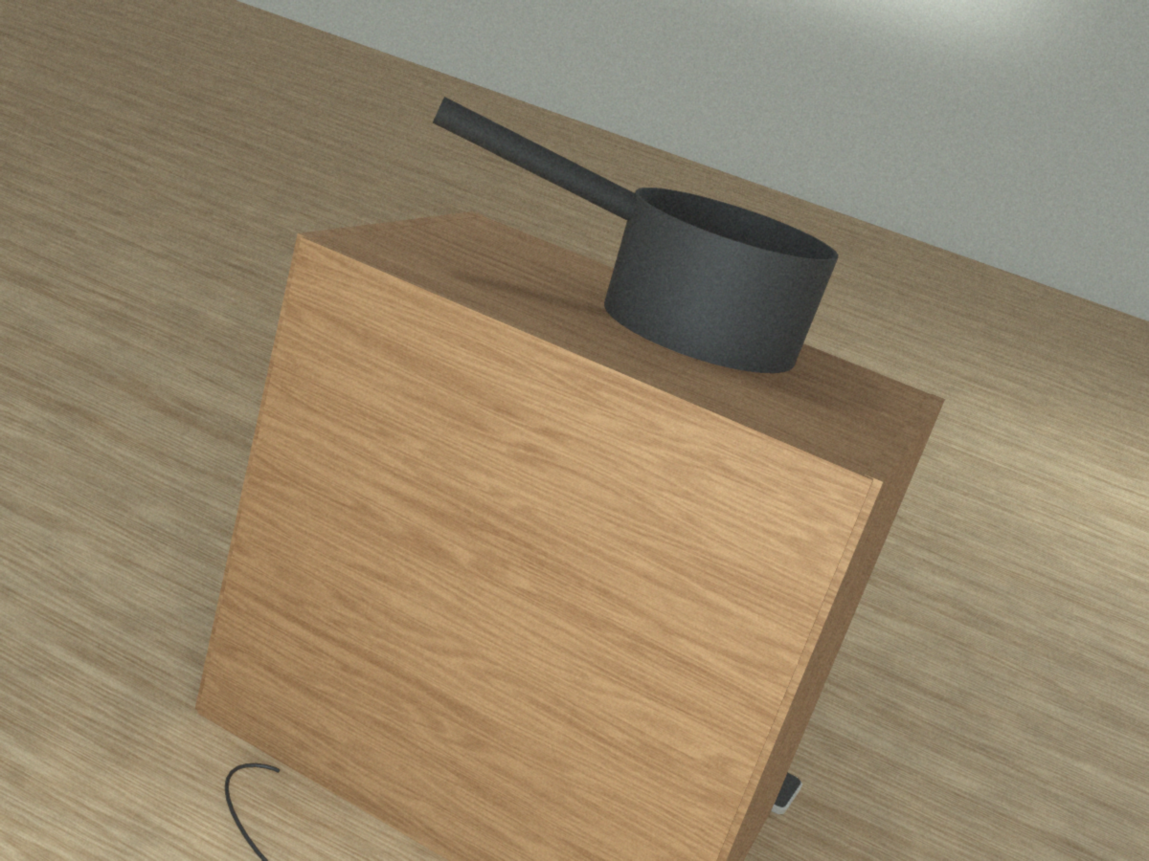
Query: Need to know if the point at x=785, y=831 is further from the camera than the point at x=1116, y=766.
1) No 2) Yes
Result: 1
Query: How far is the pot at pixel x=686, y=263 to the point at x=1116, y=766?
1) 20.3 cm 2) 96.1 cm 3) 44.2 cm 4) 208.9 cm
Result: 2
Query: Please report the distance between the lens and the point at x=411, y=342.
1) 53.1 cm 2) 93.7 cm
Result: 2
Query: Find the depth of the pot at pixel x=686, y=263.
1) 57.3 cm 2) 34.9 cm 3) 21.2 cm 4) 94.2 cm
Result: 4
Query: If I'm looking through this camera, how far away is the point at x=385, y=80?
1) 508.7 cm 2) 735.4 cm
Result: 1
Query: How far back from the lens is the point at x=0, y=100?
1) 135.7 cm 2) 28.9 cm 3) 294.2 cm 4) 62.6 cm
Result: 3
